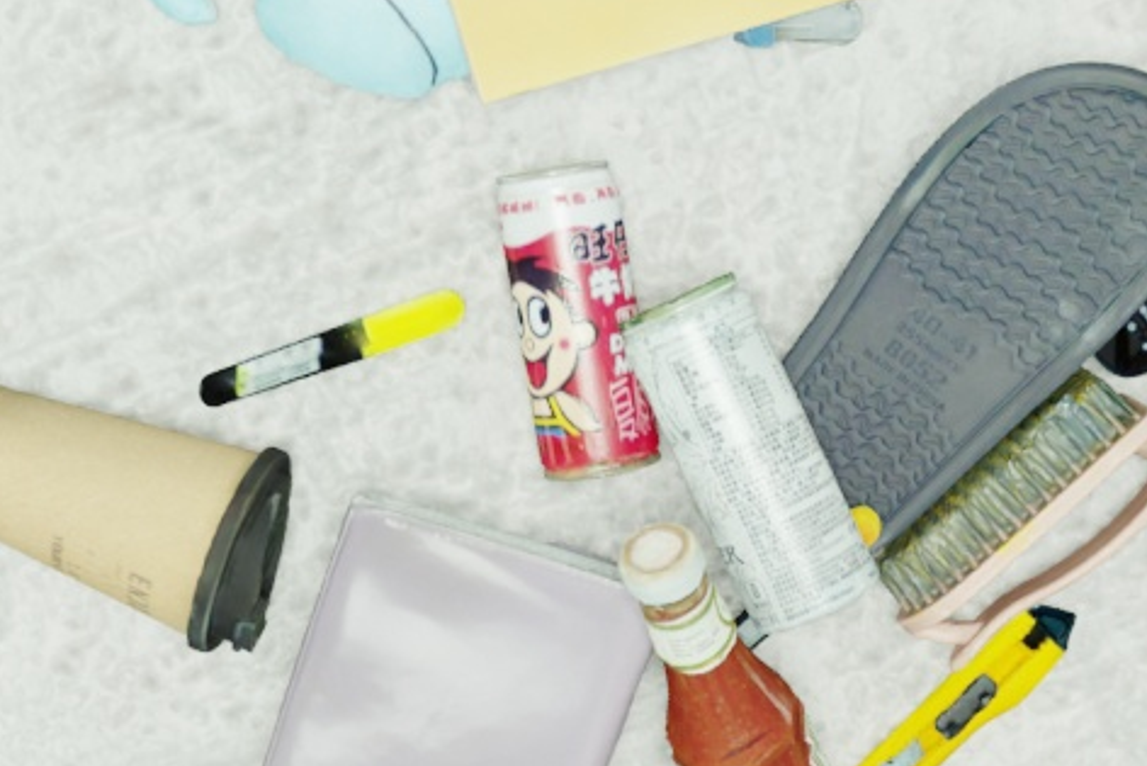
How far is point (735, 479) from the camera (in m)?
0.91
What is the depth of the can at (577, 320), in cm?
96.6
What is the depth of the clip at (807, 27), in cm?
97.3
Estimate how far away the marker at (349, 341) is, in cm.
97.9
